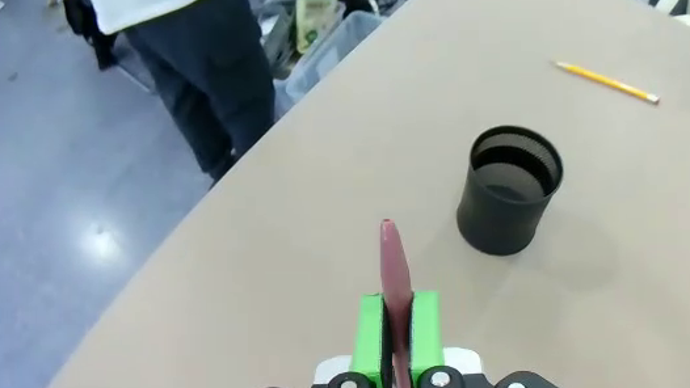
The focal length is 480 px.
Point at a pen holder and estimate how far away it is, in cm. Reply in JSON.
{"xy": [516, 168], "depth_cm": 45.3}
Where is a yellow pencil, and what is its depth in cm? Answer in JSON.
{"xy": [576, 70], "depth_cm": 59.9}
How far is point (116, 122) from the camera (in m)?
1.82
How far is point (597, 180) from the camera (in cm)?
50.8
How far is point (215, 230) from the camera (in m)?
0.47
